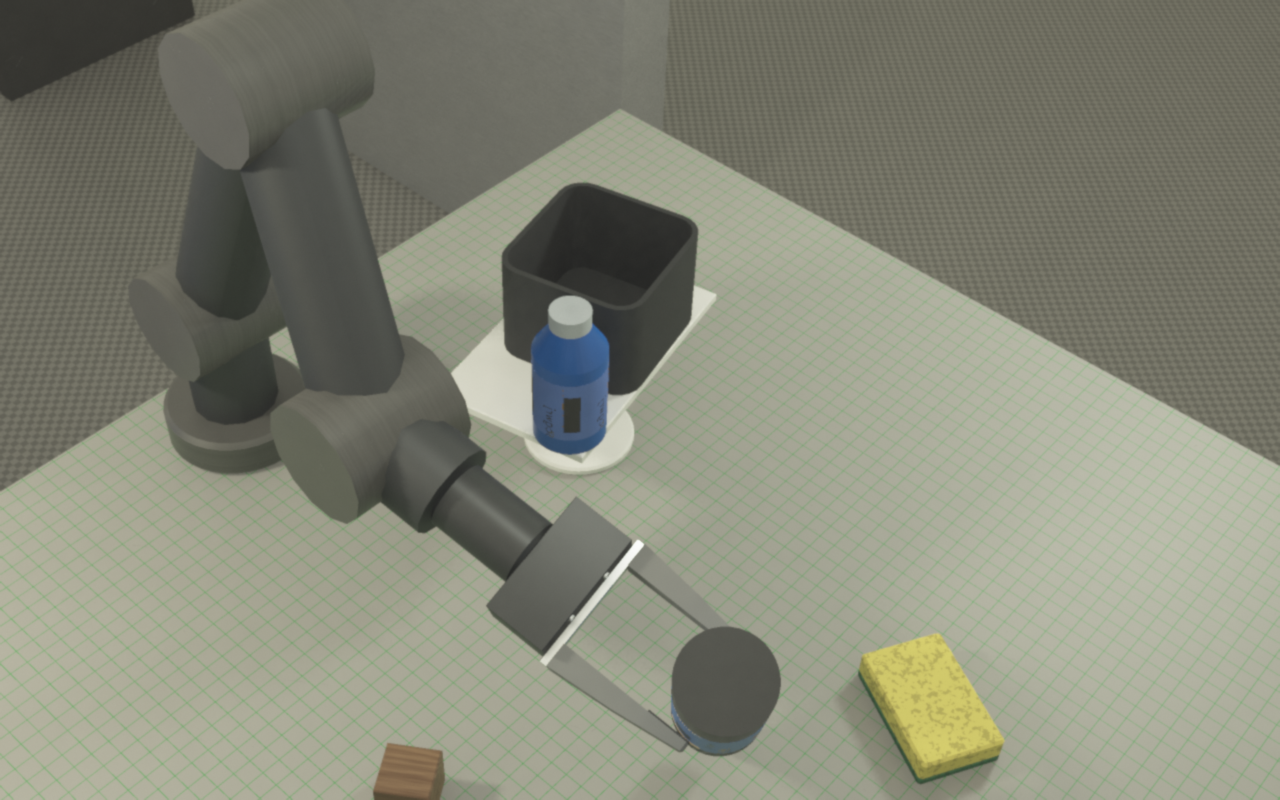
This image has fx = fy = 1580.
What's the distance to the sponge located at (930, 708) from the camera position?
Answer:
approx. 1.10 meters
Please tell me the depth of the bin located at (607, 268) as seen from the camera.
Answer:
approx. 1.28 meters
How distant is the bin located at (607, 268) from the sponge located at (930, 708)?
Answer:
approx. 0.43 meters
